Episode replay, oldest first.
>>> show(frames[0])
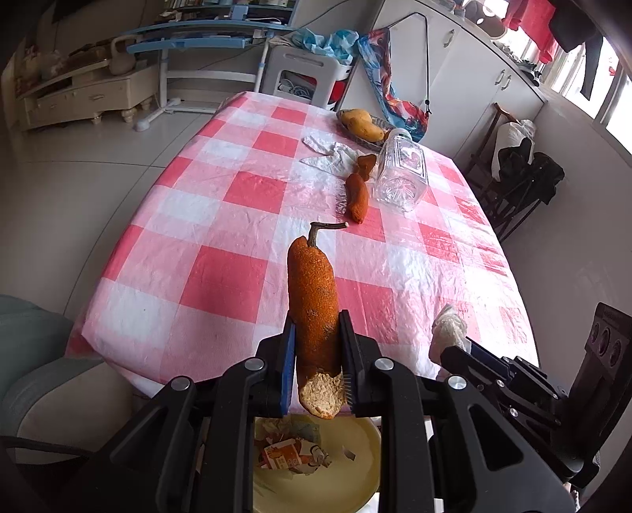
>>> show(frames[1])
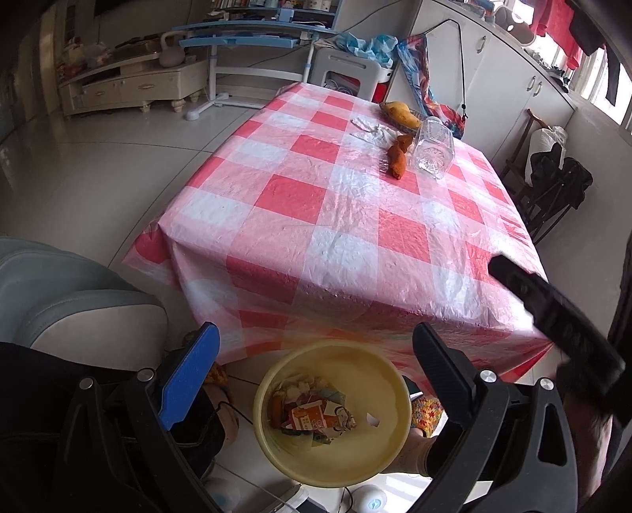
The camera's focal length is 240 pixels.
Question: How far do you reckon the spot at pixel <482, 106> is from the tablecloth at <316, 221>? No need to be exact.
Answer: around 1423 mm

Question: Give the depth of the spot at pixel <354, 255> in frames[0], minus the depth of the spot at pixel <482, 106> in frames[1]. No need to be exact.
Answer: -694 mm

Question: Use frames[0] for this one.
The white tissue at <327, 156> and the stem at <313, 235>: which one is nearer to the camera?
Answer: the stem

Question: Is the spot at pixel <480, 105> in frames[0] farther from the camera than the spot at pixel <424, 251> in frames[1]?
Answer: yes

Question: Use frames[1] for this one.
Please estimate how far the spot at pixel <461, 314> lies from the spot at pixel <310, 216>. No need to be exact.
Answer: around 159 mm

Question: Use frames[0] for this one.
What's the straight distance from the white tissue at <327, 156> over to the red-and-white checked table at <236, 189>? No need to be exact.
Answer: around 135 mm

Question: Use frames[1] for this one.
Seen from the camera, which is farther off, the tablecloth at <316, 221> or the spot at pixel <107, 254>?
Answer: the spot at pixel <107, 254>

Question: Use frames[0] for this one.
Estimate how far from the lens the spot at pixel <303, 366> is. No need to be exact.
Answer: around 100 mm

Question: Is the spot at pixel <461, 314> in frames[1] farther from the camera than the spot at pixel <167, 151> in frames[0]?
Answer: no

